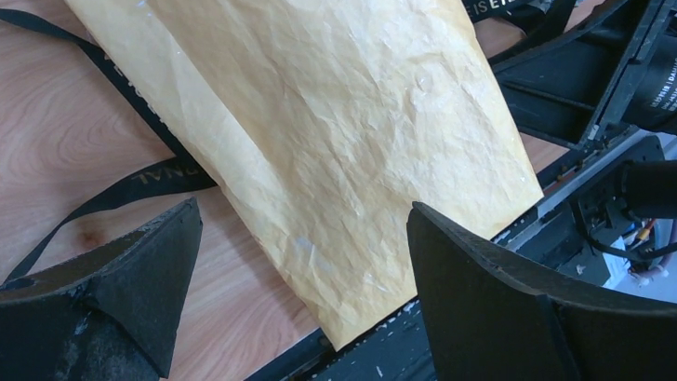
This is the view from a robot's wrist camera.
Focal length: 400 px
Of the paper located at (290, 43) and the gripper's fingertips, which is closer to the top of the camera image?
The paper located at (290, 43)
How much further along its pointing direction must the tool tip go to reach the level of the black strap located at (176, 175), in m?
Roughly 0.059 meters
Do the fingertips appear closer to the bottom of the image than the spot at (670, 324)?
No
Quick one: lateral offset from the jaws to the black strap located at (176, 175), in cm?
Left: 7.5 centimeters
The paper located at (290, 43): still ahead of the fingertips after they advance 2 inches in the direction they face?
Yes
